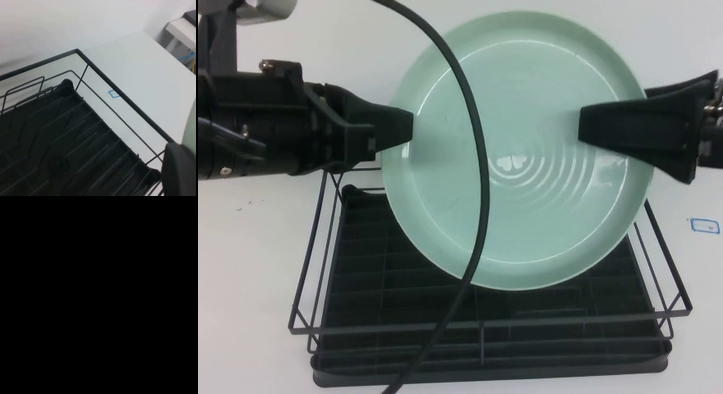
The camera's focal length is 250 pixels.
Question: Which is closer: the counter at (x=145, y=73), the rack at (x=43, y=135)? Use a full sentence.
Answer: Of the counter at (x=145, y=73) and the rack at (x=43, y=135), nearest the camera position is the rack.

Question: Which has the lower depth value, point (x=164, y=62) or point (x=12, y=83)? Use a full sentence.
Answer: In the depth comparison of point (x=164, y=62) and point (x=12, y=83), the closer one is point (x=12, y=83).

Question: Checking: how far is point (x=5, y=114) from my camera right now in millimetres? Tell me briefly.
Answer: The depth of point (x=5, y=114) is 504 mm.

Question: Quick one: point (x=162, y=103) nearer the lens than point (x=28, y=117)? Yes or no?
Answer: no

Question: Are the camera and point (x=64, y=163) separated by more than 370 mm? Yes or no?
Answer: yes

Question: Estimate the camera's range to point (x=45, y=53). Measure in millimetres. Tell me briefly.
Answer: Point (x=45, y=53) appears at a camera distance of 629 mm.

